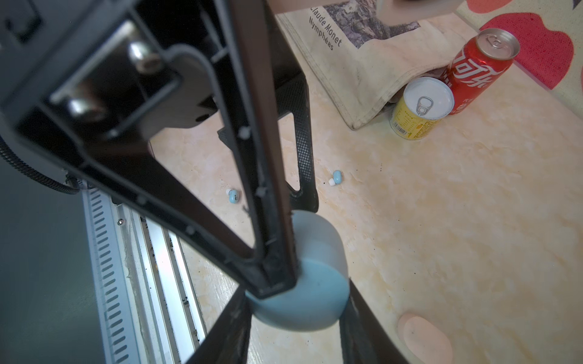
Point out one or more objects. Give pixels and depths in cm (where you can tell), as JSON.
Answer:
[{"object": "light blue case", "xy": [302, 302]}, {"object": "yellow can", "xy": [419, 110], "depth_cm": 31.5}]

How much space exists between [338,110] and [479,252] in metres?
0.305

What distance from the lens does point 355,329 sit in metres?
0.074

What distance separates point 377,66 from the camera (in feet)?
1.087

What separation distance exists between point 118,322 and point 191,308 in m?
0.105

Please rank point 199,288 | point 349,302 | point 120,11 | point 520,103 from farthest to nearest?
point 520,103 > point 199,288 > point 349,302 > point 120,11

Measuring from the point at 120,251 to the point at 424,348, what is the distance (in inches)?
18.21

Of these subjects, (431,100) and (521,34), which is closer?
(431,100)

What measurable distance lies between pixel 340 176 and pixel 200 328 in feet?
0.966

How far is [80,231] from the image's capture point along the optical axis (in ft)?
1.114

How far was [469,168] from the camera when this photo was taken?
344mm

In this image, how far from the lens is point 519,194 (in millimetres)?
326

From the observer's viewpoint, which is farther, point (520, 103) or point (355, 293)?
point (520, 103)

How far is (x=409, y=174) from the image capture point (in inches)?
13.57

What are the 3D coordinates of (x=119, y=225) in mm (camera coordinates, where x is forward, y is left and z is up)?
(339, 289, -78)

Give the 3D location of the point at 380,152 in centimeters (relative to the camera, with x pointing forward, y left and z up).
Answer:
(36.0, -15.4, 3.9)

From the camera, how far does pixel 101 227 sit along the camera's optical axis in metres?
0.340

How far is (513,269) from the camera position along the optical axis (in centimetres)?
29.2
